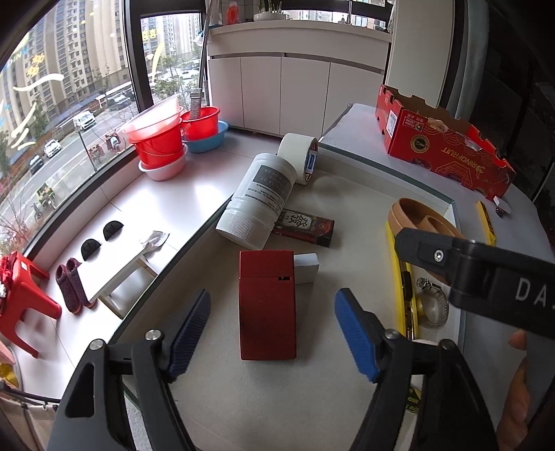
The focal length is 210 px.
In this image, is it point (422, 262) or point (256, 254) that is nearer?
point (422, 262)

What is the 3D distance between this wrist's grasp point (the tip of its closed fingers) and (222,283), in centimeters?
4.3

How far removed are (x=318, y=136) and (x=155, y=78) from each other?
3.775 ft

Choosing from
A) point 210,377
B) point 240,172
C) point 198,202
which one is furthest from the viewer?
point 240,172

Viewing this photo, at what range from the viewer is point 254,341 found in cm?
11.3

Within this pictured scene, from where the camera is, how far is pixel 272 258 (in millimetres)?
127

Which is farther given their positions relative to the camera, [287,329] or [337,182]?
[337,182]

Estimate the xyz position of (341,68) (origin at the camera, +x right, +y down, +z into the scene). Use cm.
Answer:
(35.0, -85.7, 78.9)

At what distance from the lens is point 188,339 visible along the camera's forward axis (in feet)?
0.251

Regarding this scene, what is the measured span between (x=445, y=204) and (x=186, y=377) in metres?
0.296

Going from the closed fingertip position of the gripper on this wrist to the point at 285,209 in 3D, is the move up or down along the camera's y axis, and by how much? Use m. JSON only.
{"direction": "up", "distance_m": 0.059}

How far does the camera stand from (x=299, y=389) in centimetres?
10.7

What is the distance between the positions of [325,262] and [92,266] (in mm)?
766

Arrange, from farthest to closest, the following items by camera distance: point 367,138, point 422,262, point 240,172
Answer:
point 240,172 → point 367,138 → point 422,262

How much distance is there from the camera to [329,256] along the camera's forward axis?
0.168 meters

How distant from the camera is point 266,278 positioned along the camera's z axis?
12.3 centimetres

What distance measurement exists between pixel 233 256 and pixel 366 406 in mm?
151

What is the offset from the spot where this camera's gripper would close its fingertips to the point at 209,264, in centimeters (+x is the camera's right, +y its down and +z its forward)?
(-4.8, -1.3, 2.7)

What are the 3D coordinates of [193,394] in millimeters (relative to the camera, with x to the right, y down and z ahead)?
(-50, 101, 101)

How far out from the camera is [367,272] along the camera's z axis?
158mm

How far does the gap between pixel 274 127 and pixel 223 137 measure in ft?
1.184

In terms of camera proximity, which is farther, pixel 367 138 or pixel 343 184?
pixel 367 138

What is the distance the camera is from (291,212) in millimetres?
183

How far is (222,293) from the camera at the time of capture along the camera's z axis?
147mm

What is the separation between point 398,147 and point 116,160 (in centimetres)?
139.8

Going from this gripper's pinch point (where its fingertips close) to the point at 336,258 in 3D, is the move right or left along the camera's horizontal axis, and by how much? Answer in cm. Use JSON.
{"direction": "right", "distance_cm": 5.2}

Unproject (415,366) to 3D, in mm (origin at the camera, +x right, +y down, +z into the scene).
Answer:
(54, 49, 56)
